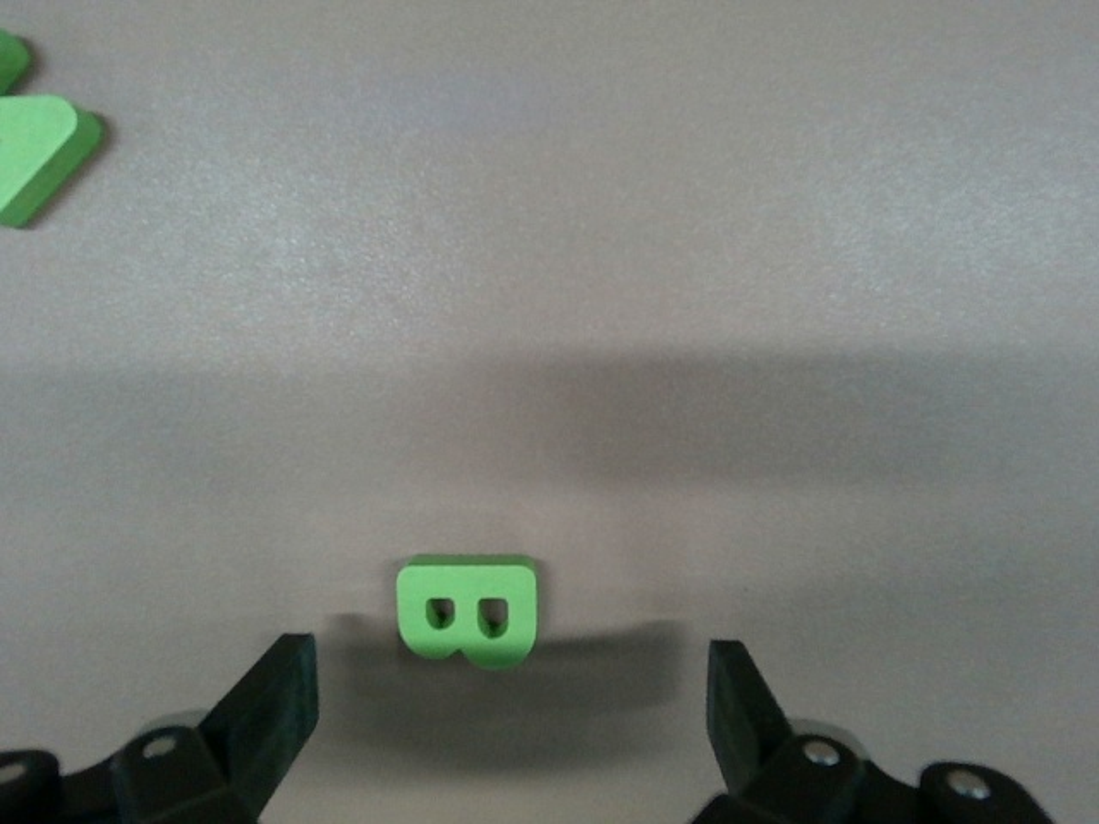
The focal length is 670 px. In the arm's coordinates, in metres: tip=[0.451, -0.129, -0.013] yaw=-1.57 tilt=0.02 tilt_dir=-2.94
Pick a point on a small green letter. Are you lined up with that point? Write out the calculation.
Small green letter: pixel (471, 605)
Spot straight below the gripper: (513, 670)
Offset right in the image ≈ -0.008 m
Offset up in the image ≈ 0.023 m
Image right, in the arm's axes = (cos(yaw), sin(yaw)) = (cos(-1.57), sin(-1.57)) = (0.001, -1.000)
Image up, in the arm's axes = (-sin(yaw), cos(yaw)) = (1.000, 0.001)
Move = offset right × image right + offset up × image up = -0.008 × (0.001, -1.000) + 0.023 × (1.000, 0.001) = (0.023, 0.008) m
Target = tip + move = (0.451, -0.129) + (0.023, 0.008) = (0.474, -0.121) m
Length of the move = √(0.023² + 0.008²) = 0.024 m
Lined up (within 0.02 m)? 0.024 ≥ 0.02, so no
